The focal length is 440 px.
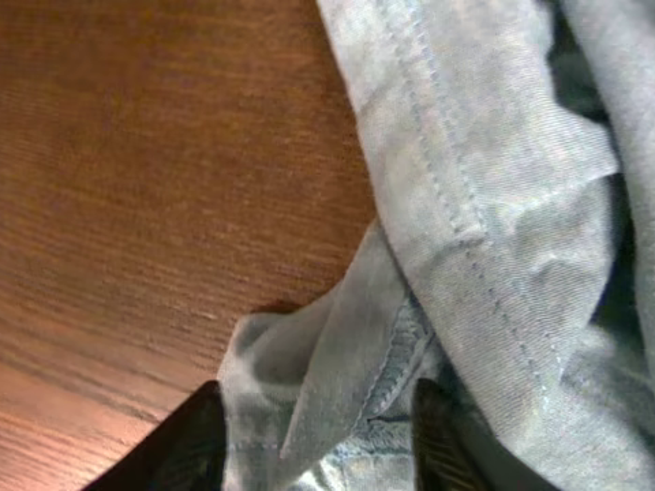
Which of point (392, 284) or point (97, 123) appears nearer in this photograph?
point (392, 284)

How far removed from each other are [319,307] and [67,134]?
0.330ft

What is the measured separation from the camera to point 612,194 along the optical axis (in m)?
0.088

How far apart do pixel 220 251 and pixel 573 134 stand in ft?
0.296

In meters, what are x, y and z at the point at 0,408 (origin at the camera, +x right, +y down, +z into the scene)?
(-0.103, 0.051, 0.136)

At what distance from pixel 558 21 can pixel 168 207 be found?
4.35 inches

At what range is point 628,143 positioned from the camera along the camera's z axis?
8.5 centimetres

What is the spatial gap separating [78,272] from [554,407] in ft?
0.444

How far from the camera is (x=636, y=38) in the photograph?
91 mm

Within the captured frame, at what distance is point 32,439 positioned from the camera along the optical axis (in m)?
0.133

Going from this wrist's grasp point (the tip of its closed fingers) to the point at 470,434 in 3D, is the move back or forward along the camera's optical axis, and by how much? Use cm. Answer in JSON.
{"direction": "back", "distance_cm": 2.7}

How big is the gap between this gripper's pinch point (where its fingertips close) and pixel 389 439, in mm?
20

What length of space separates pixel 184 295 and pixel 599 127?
0.109m

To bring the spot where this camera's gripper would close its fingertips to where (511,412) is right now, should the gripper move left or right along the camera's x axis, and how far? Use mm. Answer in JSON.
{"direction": "right", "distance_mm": 38}

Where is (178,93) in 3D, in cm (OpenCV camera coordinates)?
(-4.5, -4.5, 13.1)

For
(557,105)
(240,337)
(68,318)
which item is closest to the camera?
(557,105)

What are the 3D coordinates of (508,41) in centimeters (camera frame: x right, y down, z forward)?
(3.7, -4.1, 9.0)

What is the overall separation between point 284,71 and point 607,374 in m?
0.111

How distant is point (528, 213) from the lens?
0.298ft

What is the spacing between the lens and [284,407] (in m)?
0.103

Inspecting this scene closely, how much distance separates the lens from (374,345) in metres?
0.094

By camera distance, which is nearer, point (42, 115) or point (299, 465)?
point (299, 465)

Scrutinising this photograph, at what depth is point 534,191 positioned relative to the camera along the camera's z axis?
8.8 cm

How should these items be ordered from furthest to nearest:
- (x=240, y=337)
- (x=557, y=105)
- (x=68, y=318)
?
(x=68, y=318)
(x=240, y=337)
(x=557, y=105)

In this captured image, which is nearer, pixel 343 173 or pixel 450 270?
pixel 450 270

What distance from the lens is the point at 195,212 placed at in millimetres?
127

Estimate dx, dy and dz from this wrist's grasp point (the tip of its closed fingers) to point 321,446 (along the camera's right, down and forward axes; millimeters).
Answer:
(1, 8, -3)
